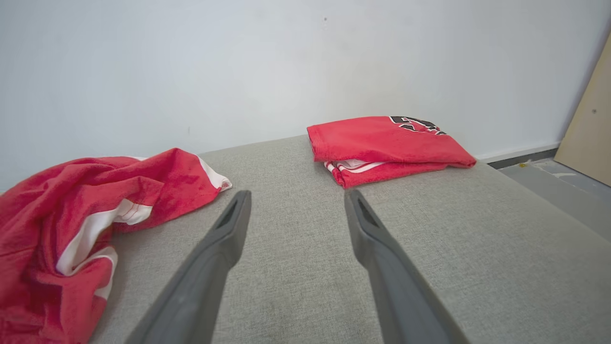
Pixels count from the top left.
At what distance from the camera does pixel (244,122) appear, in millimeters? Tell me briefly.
The z-distance from the camera to pixel (244,122) is 611 mm.
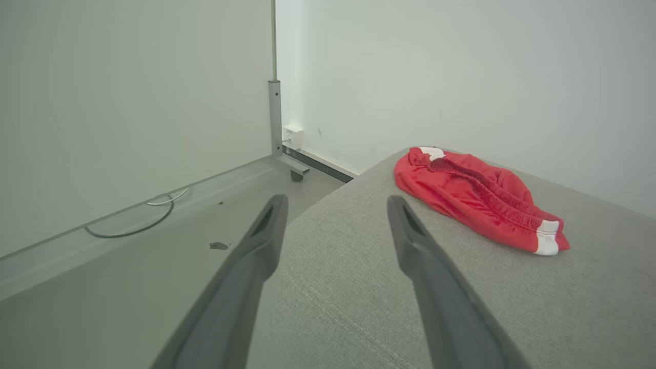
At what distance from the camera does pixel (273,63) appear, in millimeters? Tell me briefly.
The z-distance from the camera to pixel (273,63) is 872 mm.
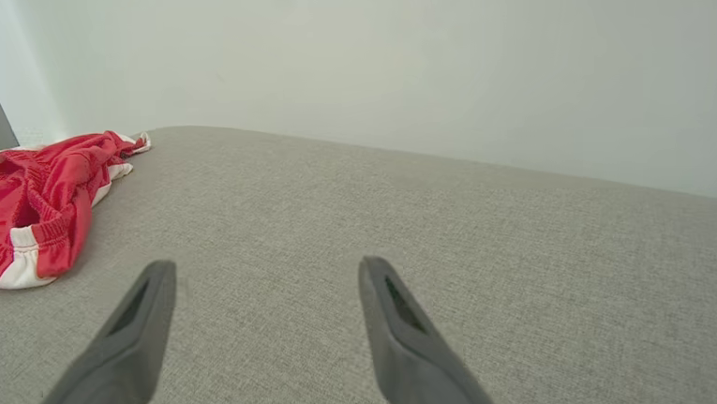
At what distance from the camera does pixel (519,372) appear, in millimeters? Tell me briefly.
The z-distance from the camera to pixel (519,372) is 196 mm.
